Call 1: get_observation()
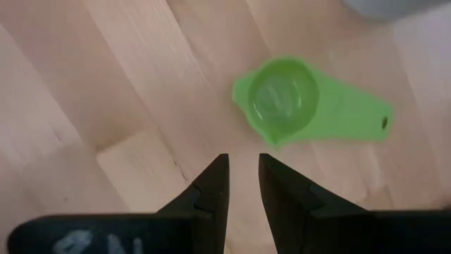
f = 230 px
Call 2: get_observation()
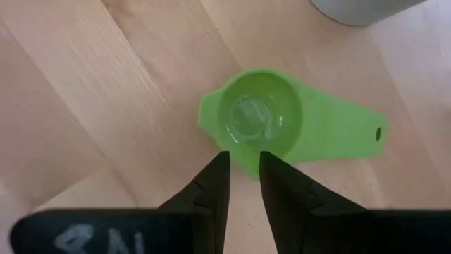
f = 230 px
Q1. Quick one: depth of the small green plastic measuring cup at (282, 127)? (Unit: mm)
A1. 128 mm

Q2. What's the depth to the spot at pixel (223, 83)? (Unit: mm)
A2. 138 mm

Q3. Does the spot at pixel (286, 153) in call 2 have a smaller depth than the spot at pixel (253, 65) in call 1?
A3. yes

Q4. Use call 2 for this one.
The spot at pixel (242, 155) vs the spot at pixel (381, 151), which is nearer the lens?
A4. the spot at pixel (242, 155)

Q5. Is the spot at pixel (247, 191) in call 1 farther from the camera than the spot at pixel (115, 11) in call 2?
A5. yes

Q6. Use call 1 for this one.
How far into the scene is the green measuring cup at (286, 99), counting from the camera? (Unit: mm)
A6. 156 mm

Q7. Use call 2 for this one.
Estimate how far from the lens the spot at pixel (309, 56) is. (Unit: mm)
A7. 149 mm

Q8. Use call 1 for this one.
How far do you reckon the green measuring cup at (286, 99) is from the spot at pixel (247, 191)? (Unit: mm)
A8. 75 mm

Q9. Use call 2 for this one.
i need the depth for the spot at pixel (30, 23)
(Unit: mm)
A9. 116 mm

